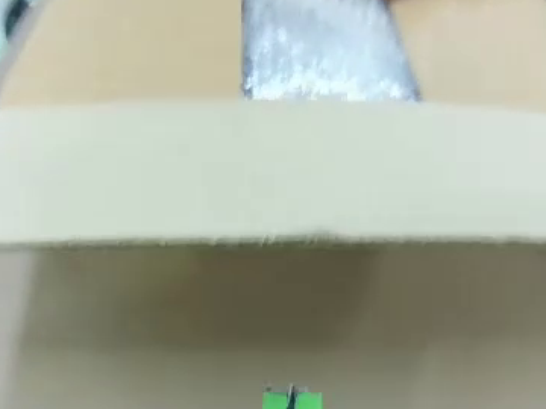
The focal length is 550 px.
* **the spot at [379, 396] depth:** 27.3 cm
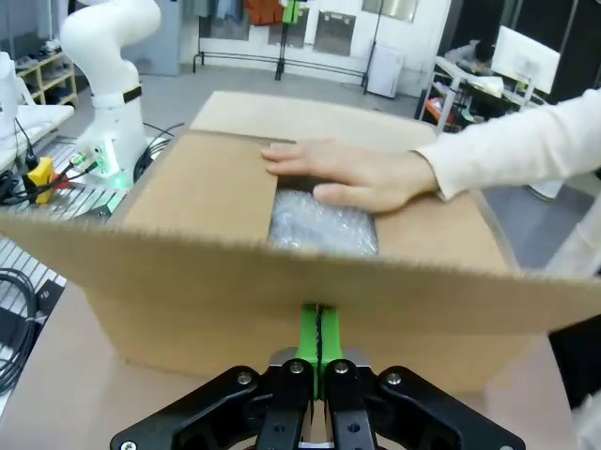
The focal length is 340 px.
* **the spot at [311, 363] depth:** 10.9 cm
